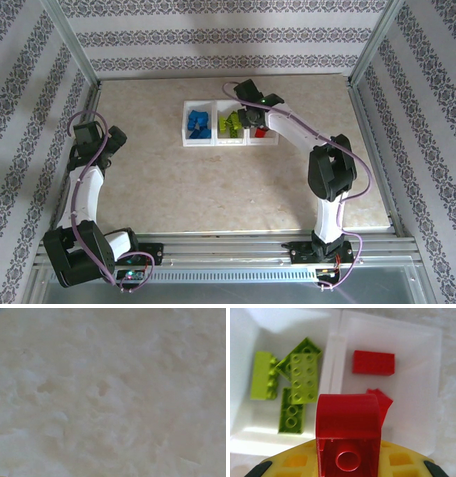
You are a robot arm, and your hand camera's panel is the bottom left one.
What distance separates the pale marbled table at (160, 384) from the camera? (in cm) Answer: roughly 26.6 cm
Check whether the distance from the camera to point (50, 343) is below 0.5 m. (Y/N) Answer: Y
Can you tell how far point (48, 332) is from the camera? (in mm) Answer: roughly 255 mm
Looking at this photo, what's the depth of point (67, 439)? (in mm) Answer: roughly 235 mm
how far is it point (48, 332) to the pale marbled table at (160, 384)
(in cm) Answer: roughly 11.4 cm
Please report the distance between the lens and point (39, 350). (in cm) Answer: roughly 24.9 cm
